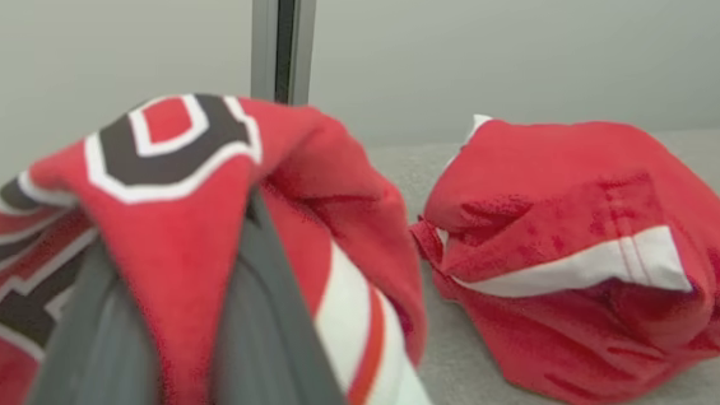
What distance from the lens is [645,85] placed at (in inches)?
36.72

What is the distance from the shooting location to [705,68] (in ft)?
3.107

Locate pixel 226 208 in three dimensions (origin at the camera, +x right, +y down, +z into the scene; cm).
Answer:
(-1.5, 0.1, 7.0)

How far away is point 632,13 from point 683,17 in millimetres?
75

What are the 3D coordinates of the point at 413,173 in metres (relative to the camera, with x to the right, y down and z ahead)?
(0.037, -0.022, 0.485)

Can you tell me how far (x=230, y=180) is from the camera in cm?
7.2

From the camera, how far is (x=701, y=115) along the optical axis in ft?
3.262

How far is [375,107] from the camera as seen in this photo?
2.680 feet

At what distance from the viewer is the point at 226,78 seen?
2.369 ft

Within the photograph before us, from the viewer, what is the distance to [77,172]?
6.9 cm

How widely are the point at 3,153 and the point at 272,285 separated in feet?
2.416

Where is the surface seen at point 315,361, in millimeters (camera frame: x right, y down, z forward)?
(-5, 15, 64)

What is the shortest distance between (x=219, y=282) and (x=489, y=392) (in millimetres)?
270

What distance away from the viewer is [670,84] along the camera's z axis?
0.944 m

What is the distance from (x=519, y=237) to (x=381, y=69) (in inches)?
20.88

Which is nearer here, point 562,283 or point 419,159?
point 562,283

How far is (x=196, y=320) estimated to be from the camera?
0.210 feet

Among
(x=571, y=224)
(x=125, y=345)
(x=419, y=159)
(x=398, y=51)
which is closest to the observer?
(x=125, y=345)

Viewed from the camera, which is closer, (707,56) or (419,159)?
(419,159)

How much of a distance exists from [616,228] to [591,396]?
8.4cm

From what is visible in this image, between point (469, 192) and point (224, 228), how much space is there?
0.816 feet

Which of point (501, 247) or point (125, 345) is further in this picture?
point (501, 247)

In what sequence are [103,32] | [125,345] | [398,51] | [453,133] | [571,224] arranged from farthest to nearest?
[453,133]
[398,51]
[103,32]
[571,224]
[125,345]
